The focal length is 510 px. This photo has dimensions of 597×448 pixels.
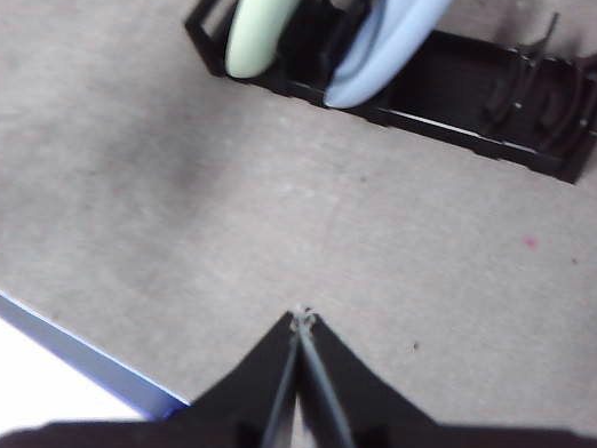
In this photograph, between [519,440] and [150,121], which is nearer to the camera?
[519,440]

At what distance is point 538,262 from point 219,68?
38.6cm

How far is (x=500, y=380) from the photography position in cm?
40.7

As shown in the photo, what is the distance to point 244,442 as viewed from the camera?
6.1 cm

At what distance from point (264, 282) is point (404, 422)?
0.405 m

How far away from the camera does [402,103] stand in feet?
1.694

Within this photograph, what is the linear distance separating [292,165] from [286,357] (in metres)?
0.430

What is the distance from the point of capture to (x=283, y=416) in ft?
0.334

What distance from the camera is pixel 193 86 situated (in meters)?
0.592

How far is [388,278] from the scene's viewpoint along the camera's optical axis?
1.501 feet

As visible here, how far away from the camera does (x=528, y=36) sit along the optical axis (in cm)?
52.3

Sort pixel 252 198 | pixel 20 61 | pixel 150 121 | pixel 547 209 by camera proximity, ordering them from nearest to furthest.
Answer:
pixel 547 209 < pixel 252 198 < pixel 150 121 < pixel 20 61

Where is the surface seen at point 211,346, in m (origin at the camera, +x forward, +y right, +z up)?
(0.469, -0.079, -0.112)

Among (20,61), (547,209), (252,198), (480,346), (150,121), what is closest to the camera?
(480,346)

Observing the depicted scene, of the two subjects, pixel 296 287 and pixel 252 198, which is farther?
pixel 252 198

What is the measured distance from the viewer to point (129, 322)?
0.496m

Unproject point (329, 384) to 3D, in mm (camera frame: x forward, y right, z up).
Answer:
(92, 6, -29)

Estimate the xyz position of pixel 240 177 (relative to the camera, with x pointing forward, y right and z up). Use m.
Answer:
(0.531, -0.059, 0.048)

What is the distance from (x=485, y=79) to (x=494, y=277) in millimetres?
201

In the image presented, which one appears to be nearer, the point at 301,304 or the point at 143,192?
the point at 301,304

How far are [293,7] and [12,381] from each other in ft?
1.447

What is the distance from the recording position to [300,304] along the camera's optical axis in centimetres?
46.6

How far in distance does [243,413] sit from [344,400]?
17 mm
